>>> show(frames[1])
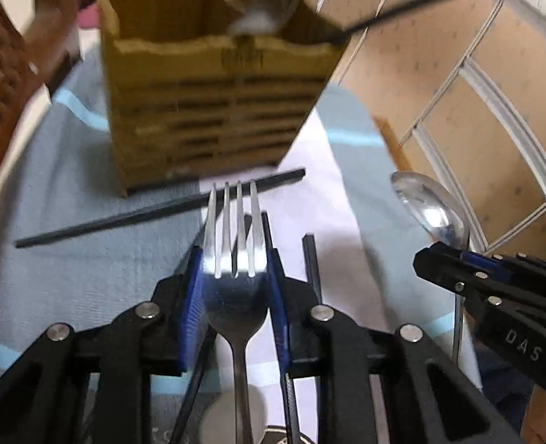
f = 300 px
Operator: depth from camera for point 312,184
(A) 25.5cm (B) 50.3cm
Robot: A
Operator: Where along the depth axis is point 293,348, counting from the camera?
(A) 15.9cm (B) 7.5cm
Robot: B
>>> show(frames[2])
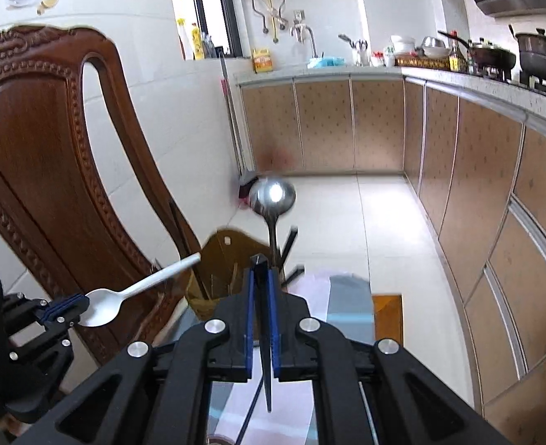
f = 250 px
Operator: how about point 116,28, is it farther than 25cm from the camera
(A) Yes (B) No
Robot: A
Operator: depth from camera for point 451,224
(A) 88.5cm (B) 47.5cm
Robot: A
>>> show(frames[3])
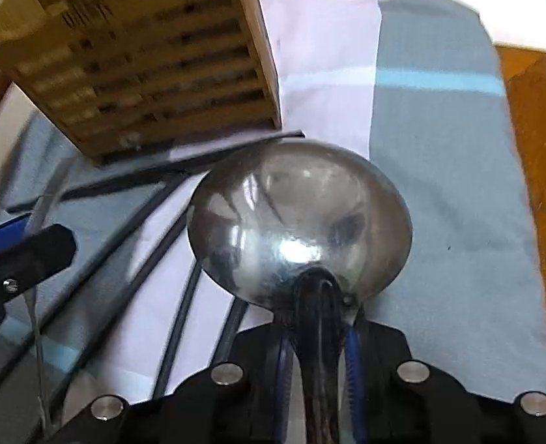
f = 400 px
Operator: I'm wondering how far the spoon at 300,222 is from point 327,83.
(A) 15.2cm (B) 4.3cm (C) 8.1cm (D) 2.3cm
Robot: A
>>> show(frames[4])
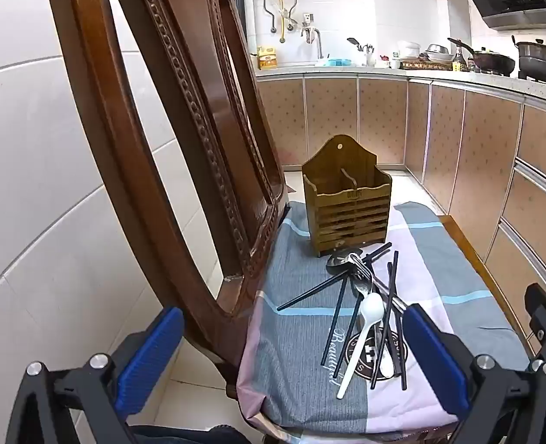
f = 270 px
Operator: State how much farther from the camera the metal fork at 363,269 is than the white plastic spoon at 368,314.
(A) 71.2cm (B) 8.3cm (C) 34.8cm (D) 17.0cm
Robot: B
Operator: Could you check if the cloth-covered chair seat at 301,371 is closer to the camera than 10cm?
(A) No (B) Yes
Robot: A
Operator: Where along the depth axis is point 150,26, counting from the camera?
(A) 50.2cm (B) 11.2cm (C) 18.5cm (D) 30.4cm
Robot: C
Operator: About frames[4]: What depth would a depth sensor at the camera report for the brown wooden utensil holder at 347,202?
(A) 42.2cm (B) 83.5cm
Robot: A
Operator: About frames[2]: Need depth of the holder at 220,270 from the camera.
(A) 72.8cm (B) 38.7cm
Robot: B
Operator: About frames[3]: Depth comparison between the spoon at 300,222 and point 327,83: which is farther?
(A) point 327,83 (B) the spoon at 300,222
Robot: A
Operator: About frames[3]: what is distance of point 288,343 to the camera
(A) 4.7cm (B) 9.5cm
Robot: B
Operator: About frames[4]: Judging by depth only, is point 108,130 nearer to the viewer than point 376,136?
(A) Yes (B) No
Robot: A
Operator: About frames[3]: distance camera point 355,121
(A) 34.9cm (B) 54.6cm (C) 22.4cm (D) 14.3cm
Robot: C
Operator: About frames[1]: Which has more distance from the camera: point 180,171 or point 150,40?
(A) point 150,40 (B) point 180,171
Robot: B
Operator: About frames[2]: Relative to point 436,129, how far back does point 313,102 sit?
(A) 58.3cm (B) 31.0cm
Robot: A
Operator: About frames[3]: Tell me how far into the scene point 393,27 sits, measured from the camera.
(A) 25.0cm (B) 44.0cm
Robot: A
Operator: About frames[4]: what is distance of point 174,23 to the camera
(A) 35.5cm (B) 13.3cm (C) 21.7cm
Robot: C
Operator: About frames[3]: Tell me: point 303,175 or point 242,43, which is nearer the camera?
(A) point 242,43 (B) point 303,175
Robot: B
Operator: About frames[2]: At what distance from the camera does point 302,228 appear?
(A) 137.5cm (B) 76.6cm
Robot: A
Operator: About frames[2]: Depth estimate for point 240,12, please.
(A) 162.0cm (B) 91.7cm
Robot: A
